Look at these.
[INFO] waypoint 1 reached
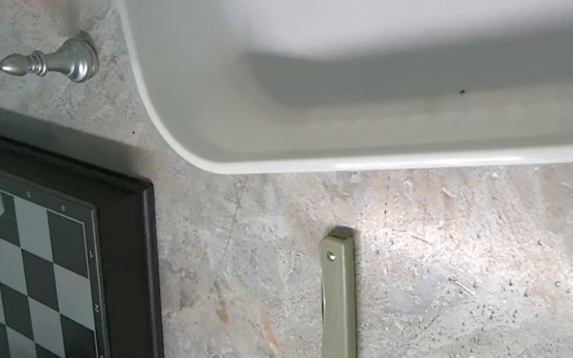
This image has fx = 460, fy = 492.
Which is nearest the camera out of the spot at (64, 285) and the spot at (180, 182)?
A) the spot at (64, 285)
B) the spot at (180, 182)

B

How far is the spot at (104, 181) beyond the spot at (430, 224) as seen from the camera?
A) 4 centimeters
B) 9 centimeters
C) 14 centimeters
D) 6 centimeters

C

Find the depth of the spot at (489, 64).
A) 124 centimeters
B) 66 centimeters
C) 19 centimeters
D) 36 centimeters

C

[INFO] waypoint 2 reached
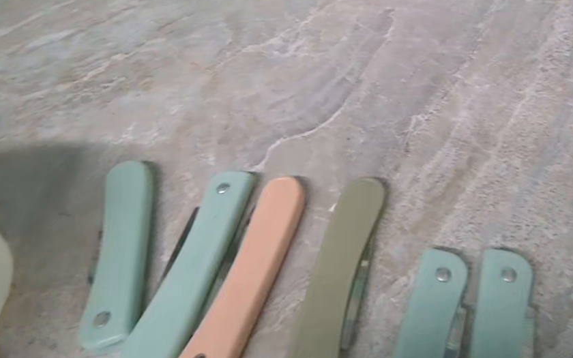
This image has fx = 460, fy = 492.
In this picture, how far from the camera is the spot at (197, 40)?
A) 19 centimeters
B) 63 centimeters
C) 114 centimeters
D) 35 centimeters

D

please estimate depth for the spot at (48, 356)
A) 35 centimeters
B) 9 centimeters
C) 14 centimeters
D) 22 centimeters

D

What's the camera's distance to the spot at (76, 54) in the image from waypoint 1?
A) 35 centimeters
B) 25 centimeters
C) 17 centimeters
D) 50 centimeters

A

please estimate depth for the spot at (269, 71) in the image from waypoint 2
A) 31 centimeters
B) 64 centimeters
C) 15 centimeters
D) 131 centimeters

A

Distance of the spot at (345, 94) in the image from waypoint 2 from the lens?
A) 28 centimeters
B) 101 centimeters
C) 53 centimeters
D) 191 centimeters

A

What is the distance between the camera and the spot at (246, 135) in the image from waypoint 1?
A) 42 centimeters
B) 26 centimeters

B

